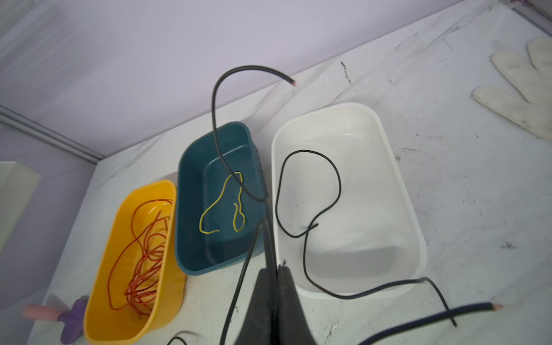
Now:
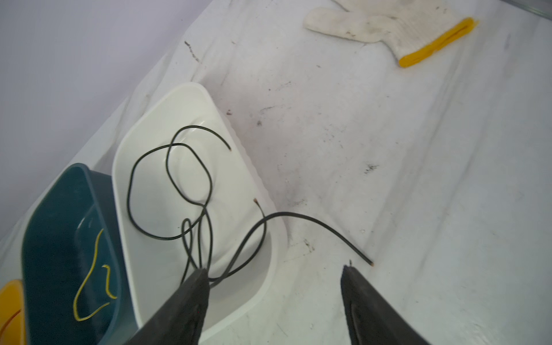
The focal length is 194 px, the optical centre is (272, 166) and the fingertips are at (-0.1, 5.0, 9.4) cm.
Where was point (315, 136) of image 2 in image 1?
[454, 194]
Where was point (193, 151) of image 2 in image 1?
[326, 158]
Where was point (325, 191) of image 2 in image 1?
[451, 242]
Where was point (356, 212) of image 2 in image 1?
[479, 274]
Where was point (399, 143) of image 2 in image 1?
[548, 239]
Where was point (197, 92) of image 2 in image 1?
[366, 115]
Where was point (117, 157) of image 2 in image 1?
[276, 137]
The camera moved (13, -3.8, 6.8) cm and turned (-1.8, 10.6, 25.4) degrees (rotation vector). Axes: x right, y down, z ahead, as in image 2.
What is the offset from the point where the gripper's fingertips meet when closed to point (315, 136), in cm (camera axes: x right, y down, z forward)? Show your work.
Same point in image 1: (454, 194)
Lens distortion: small
Corrected for the turn = (454, 194) rotated by (1.8, -10.6, -25.4) degrees = (391, 122)
Disparity in x = 391 - 315 = 76 px
Pixels from centre = 391 - 272 = 119 px
Depth = (focal length * move right - pixels from centre * move ahead) / disparity = (194 * 13 - 119 * 6.8) / 76 = (2522 - 809.2) / 76 = 1712.8 / 76 = 22.5 cm
Right of the camera ≈ 5.0 cm
Down from the camera ≈ -3.2 cm
From the fingertips = (right, down, depth) - fingertips = (5.0, -3.2, 22.5) - (-0.1, 5.0, 9.4) = (5.1, -8.2, 13.1) cm
Between the fingers? no
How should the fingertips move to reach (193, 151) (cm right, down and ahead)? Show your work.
Same point in image 1: (326, 158)
Lens distortion: small
Corrected for the turn = (326, 158) rotated by (1.8, -10.6, -25.4) degrees = (280, 138)
Disparity in x = 280 - 193 = 87 px
Pixels from centre = 280 - 272 = 8 px
Depth = (focal length * move right - pixels from centre * move ahead) / disparity = (194 * 13 - 8 * 6.8) / 87 = (2522 - 54.4) / 87 = 2467.6 / 87 = 28.4 cm
Right of the camera ≈ -11.7 cm
Down from the camera ≈ -2.1 cm
From the fingertips = (right, down, depth) - fingertips = (-11.7, -2.1, 28.4) - (-0.1, 5.0, 9.4) = (-11.6, -7.1, 19.0) cm
Between the fingers? no
